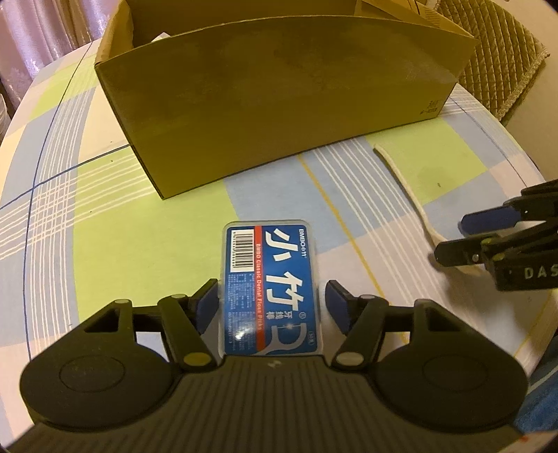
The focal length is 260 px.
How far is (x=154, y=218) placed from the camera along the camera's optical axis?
0.627 ft

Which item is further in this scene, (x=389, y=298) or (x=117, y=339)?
(x=389, y=298)

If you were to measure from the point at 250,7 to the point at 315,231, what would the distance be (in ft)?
0.97

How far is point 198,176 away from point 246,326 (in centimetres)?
12.0

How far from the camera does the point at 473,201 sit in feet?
0.69

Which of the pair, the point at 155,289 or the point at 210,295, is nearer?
the point at 210,295

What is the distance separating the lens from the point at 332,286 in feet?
0.43

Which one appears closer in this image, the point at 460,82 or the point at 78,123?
the point at 78,123

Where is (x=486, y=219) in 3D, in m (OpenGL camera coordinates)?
(0.171, 0.002, -0.159)

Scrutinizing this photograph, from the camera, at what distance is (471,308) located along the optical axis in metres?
0.16

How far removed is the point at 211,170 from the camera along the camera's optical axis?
0.637 ft

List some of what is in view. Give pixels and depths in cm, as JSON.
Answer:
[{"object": "dental floss box", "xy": [270, 289], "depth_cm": 13.4}]

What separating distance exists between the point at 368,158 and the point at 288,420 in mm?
229

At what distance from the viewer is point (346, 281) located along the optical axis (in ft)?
0.56

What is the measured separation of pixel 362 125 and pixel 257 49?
0.14 meters

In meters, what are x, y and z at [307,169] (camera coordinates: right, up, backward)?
(0.028, 0.044, -0.218)

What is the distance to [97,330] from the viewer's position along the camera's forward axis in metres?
0.07

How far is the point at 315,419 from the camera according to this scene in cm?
4.0
